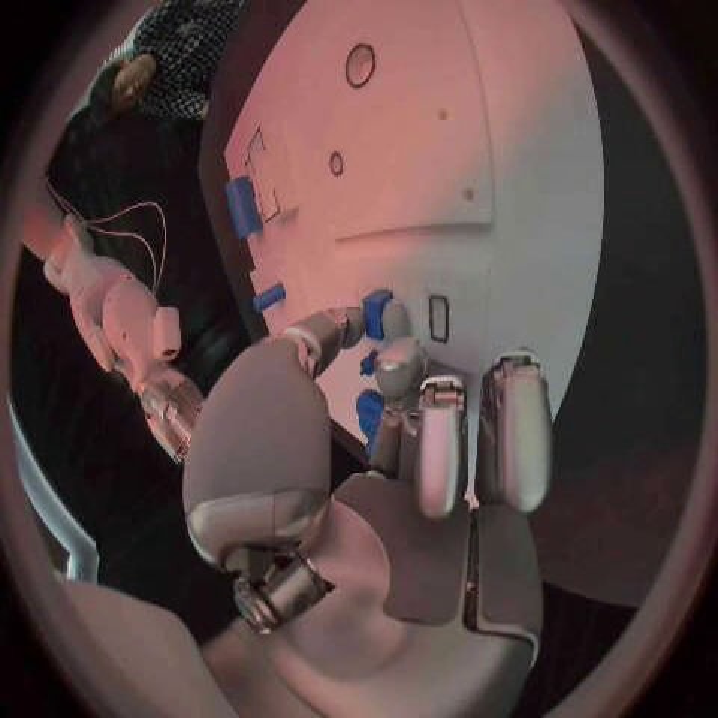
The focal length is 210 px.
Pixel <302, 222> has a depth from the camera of 16.3 centimeters.
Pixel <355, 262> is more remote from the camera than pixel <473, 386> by 2.5 centimeters.
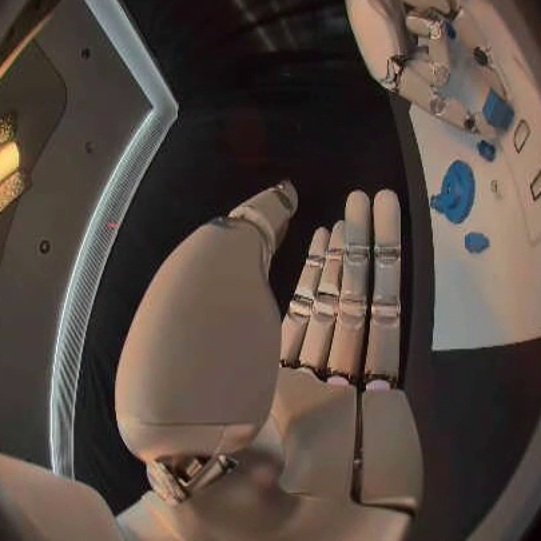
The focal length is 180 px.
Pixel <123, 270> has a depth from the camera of 90.9 centimeters.
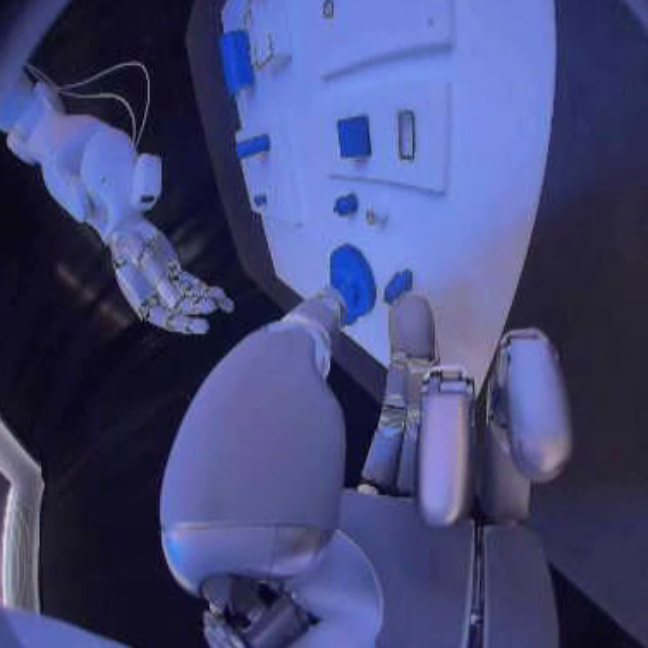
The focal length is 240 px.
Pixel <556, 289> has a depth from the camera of 8.8 centimeters.
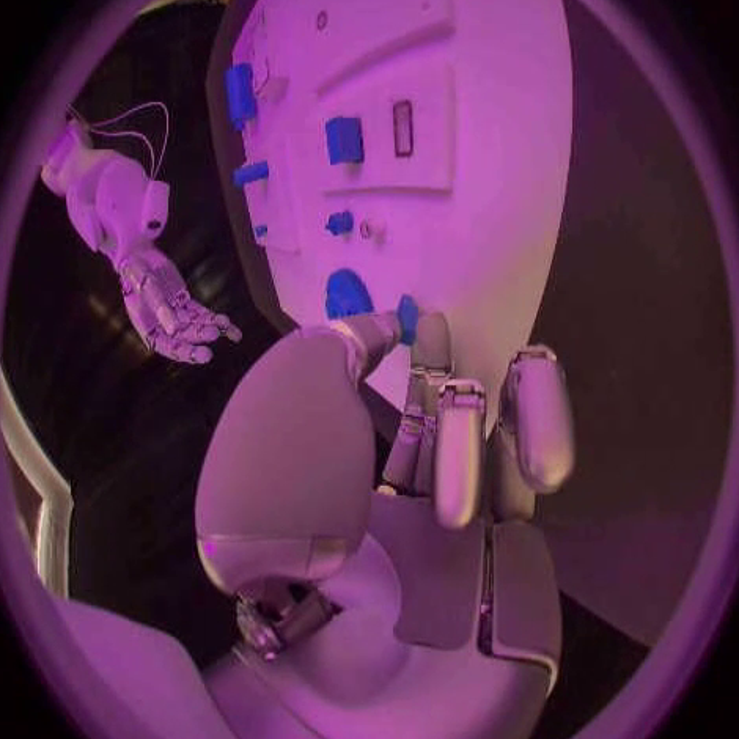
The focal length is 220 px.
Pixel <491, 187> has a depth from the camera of 7.6 centimeters.
